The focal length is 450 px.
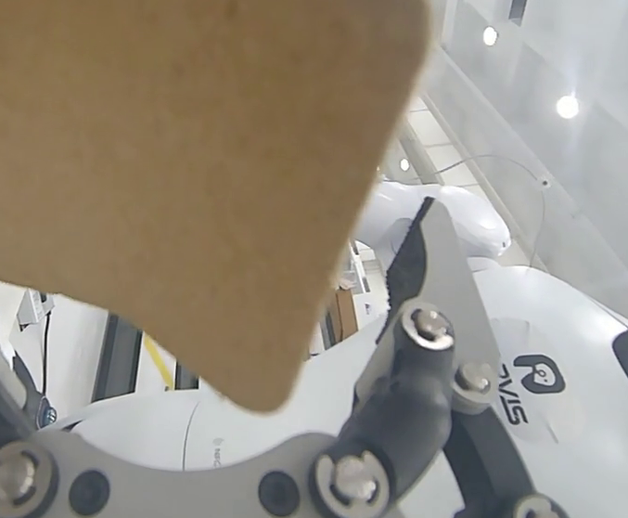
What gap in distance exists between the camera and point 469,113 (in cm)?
540.3

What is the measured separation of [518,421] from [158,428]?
344mm

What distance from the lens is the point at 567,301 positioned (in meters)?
0.472

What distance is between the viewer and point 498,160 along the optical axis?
17.113 feet

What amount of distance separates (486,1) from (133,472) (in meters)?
5.698

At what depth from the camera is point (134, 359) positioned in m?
2.263

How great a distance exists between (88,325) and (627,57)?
14.027 ft

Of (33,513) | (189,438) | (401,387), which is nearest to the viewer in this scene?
(33,513)

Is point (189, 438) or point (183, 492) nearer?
point (183, 492)

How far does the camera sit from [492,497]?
8.4 centimetres

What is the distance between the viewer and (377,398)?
3.13 inches

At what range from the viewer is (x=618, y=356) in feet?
1.399

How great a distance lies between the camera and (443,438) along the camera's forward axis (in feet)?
0.254

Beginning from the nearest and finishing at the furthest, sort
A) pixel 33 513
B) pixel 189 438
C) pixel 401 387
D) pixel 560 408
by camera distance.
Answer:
pixel 33 513 < pixel 401 387 < pixel 560 408 < pixel 189 438

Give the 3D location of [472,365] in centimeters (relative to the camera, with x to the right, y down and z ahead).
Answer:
(2.8, 1.9, 9.4)

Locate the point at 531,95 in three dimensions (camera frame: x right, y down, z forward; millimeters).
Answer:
(2083, -1578, 4658)

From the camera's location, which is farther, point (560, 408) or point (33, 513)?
point (560, 408)

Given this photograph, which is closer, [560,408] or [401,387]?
[401,387]

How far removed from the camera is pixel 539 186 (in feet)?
16.069

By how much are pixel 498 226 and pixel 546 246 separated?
4909 millimetres

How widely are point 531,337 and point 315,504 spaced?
40.0 centimetres

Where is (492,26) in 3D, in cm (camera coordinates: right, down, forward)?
(184.5, -237.5, 476.7)

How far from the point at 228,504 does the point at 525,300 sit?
0.447m
